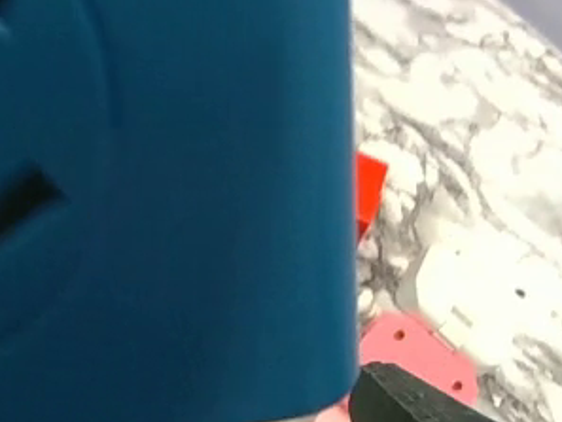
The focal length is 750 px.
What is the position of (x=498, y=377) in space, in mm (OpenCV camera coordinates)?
(137, 107, 489)

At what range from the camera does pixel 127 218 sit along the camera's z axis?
49mm

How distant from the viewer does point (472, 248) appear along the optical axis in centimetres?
56.0

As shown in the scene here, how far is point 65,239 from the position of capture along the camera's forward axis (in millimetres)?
48

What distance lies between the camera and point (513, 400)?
48.1 cm

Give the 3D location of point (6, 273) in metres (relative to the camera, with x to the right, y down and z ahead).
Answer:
(-0.018, 0.004, 0.047)

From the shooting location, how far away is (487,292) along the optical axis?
53.6cm

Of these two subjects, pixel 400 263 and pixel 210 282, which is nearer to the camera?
pixel 210 282

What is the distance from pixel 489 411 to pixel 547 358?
6.8 cm

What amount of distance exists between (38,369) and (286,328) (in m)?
0.019

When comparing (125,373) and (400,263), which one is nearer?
(125,373)

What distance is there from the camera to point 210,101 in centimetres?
4.8

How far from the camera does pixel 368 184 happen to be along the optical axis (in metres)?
0.488

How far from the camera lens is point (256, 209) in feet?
0.172

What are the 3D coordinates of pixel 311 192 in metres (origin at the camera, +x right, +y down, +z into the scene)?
(0.002, -0.001, 0.054)

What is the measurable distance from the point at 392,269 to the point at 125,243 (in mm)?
486

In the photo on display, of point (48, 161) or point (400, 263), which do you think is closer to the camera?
point (48, 161)

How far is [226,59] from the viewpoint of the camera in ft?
0.157

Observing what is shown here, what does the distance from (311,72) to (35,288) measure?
23mm
